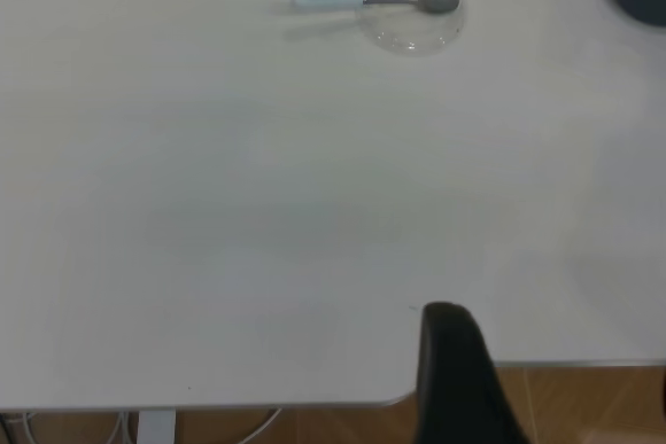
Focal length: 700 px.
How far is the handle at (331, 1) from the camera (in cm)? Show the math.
Physical span ≈ 5.9 cm
Edge pixels: (292, 1), (363, 1)
Span in the image = 363 − 292 = 71 px
Depth = focal length × physical span / span in the image = 700 × 5.9 / 71 = 58.2 cm
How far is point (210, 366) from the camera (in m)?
0.45
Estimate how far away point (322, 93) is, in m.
0.54
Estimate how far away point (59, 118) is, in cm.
52.4
